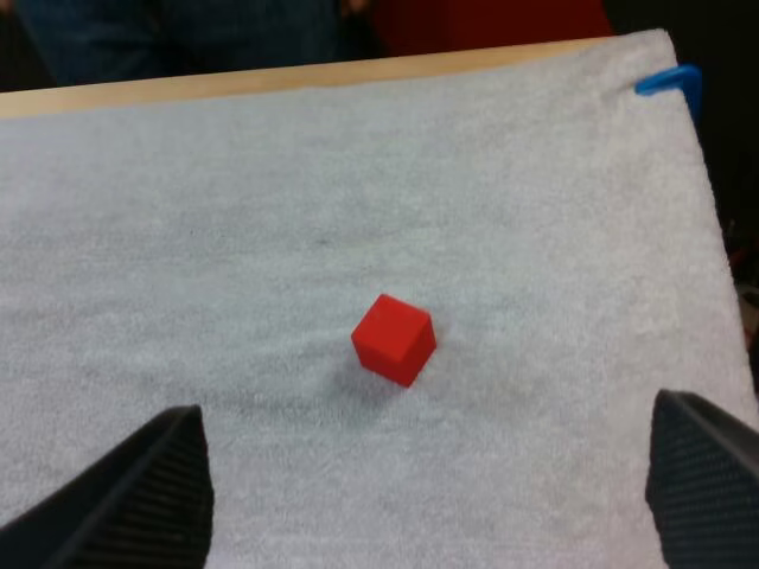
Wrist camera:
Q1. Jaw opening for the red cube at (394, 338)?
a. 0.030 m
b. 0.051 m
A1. b

